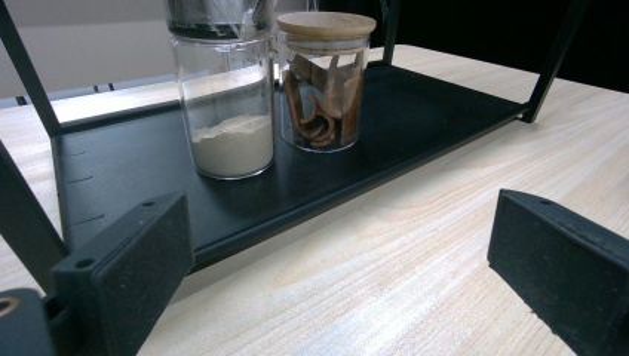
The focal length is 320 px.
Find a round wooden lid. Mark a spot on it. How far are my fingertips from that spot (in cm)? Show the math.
Where the fingertips would meet: pixel (343, 196), depth ≈ 11.2 cm
Round wooden lid: pixel (324, 25), depth ≈ 20.2 cm
Forward = object depth − fingertip depth = 20.2 − 11.2 = 9.0 cm
Right of the fingertips ≈ -0.4 cm
Down from the fingertips ≈ -10.3 cm
Total distance = √(forward² + right² + down²) = √(9.0² + (-0.4)² + (-10.3)²) = 13.7 cm
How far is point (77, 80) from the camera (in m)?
1.318
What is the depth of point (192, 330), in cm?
13.5
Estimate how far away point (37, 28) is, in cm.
117.0
